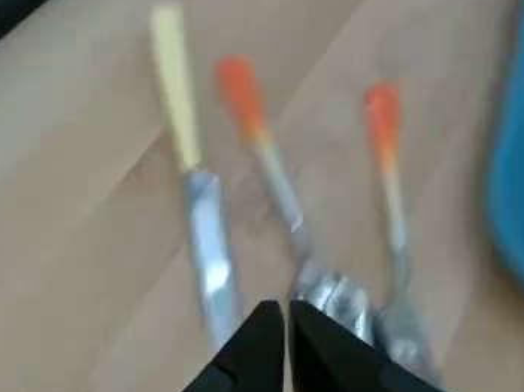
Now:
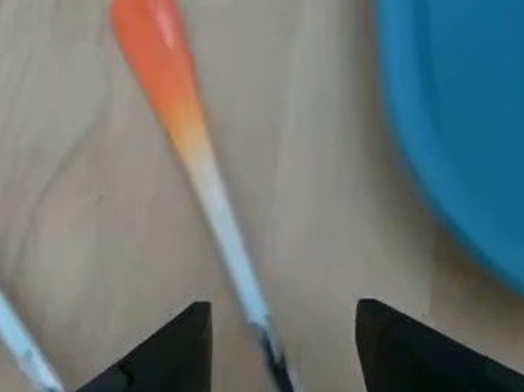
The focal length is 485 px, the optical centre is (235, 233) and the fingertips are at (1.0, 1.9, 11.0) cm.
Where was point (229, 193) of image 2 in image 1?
[401, 189]
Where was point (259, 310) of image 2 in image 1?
[400, 241]
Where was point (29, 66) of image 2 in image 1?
[320, 97]
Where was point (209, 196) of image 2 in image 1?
[390, 188]
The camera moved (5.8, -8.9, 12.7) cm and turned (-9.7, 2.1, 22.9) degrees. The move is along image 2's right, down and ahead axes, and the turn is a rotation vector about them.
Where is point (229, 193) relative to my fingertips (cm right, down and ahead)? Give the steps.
Match in image 1: (401, 189)
Lens distortion: small
Without the rotation = (401, 189) rotated by (9.7, -2.1, -22.9) degrees = (341, 47)
Parallax in y = 47 − 193 = -146 px
Pixels from centre = 47 − 233 = -186 px
Depth = (focal length × move down − pixels from centre × move ahead) / parallax = (485 × (-8.9) − (-186) × 12.7) / (-146) = (-4316.5 − (-2362.2)) / (-146) = -1954.3 / (-146) = 13.4 cm
Right of the camera = (x − centre x) × depth / focal length = (229 − 235) × 13.4 / 485 = -0.2 cm
Down from the camera = (y − centre y) × depth / focal length = (193 − 233) × 13.4 / 485 = -1.1 cm
Offset = (right, down, depth) − fingertips = (-0.2, -1.1, 13.4) − (1.0, 1.9, 11.0) = (-1.2, -3.0, 2.4) cm
If I closed now, would that point be between the fingertips? no
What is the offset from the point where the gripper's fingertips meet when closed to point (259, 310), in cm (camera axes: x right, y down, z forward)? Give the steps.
Match in image 1: (400, 241)
Lens distortion: small
Without the rotation = (400, 241) rotated by (9.7, -2.1, -22.9) degrees = (358, 98)
Parallax in y = 98 − 310 = -212 px
Pixels from centre = 98 − 233 = -135 px
Depth = (focal length × move down − pixels from centre × move ahead) / parallax = (485 × (-8.9) − (-135) × 12.7) / (-212) = (-4316.5 − (-1714.5)) / (-212) = -2602 / (-212) = 12.3 cm
Right of the camera = (x − centre x) × depth / focal length = (259 − 235) × 12.3 / 485 = 0.6 cm
Down from the camera = (y − centre y) × depth / focal length = (310 − 233) × 12.3 / 485 = 2.0 cm
Offset = (right, down, depth) − fingertips = (0.6, 2.0, 12.3) − (1.0, 1.9, 11.0) = (-0.4, 0.1, 1.3) cm
If I closed now, would that point be between the fingertips? maybe
